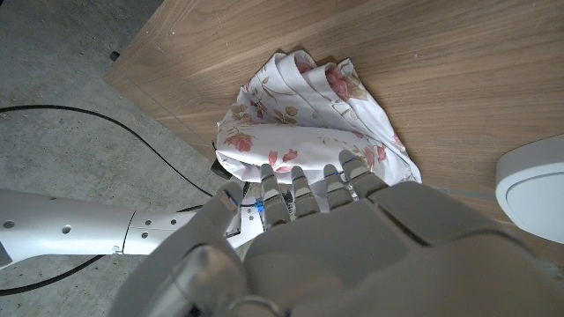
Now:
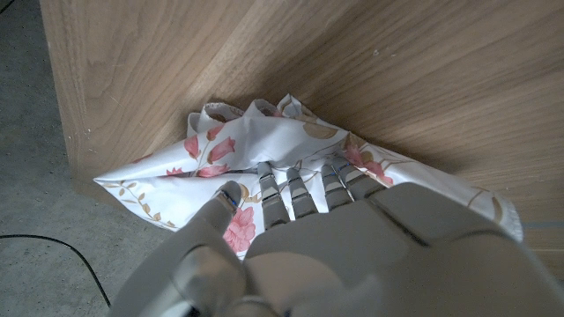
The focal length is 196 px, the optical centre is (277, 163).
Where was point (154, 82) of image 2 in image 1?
[262, 20]
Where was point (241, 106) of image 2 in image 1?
[317, 57]
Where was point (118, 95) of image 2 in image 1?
[224, 18]
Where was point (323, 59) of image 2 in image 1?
[385, 48]
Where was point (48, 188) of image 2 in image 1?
[79, 68]
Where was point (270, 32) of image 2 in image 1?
[362, 21]
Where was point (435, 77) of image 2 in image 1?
[441, 80]
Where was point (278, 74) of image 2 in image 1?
[353, 47]
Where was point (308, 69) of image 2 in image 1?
[374, 50]
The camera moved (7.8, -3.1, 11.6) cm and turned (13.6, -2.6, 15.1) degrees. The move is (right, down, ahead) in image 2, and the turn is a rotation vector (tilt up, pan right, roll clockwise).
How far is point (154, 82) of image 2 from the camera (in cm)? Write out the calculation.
Same point in image 1: (262, 20)
Lens distortion: small, but non-square pixels can throw off triangulation
Depth by eye ≈ 19.8 cm
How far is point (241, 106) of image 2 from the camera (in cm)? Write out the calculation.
Same point in image 1: (317, 57)
Lens distortion: small, but non-square pixels can throw off triangulation
Depth by eye ≈ 19.5 cm
